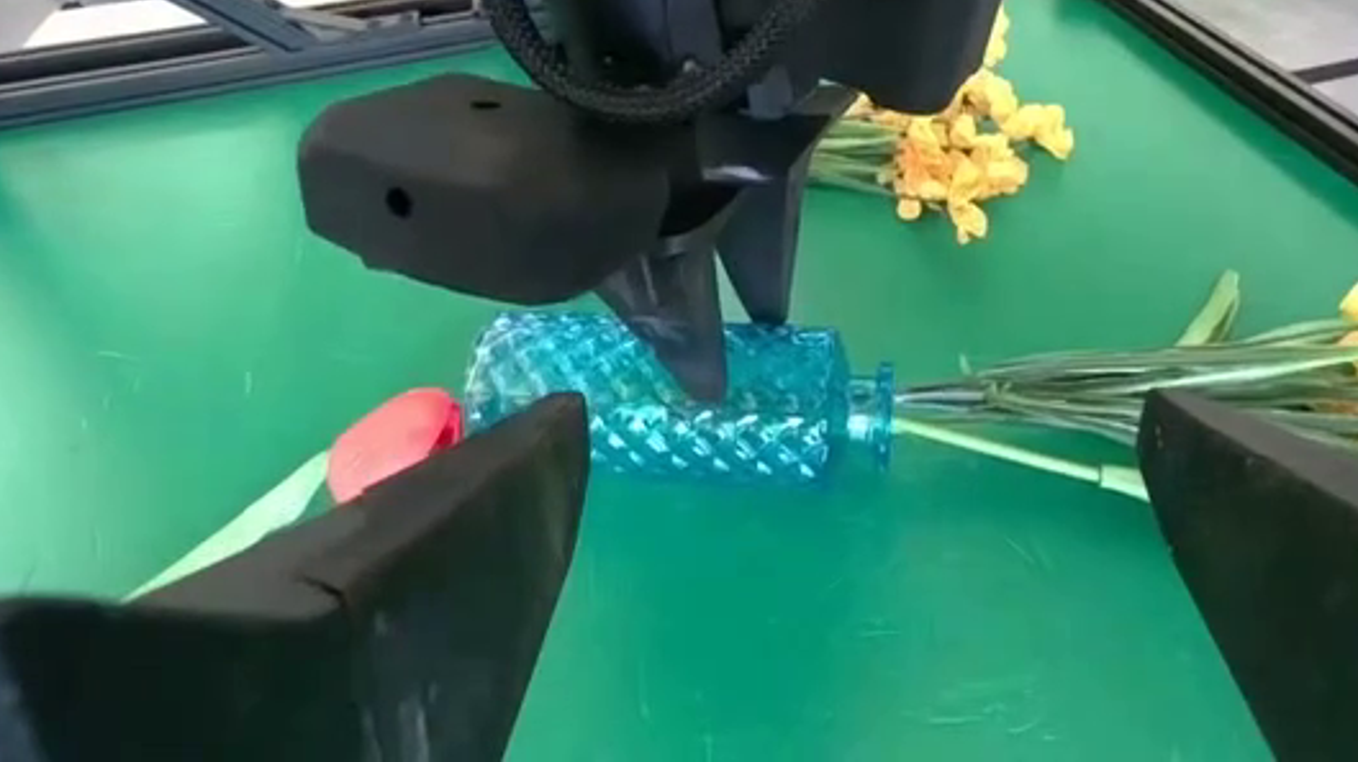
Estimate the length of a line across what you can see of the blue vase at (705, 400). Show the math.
True size: about 13.9 cm
Edge pixels: (465, 385), (888, 412)
Size in the image = sqrt((888 - 465)^2 + (412 - 385)^2) = 424 px
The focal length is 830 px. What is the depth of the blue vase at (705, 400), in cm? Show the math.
Depth = focal length * true size / size in the image = 830 * 13.9 / 424 = 27.2 cm
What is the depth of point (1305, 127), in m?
0.414
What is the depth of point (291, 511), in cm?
25.9
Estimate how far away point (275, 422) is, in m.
0.316
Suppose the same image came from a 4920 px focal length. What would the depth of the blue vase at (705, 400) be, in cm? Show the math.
Depth = focal length * true size / size in the image = 4920 * 13.9 / 424 = 161.3 cm
